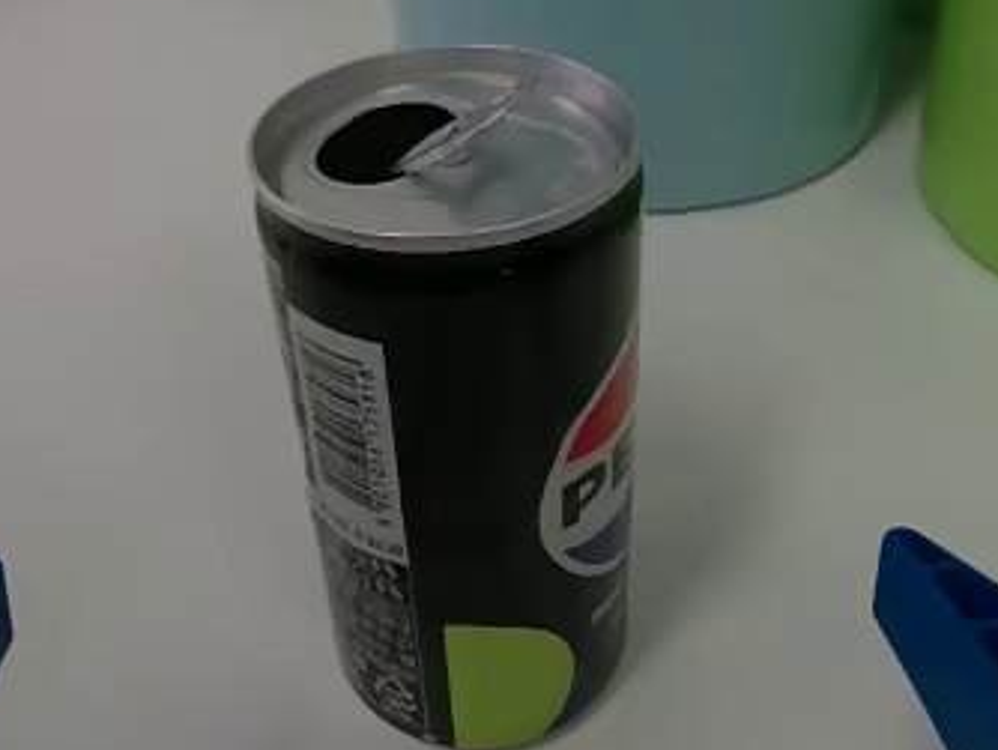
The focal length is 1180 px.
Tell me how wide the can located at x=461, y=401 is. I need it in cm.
4.8
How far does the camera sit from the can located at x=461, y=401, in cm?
14.7
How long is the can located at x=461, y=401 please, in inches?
4.4
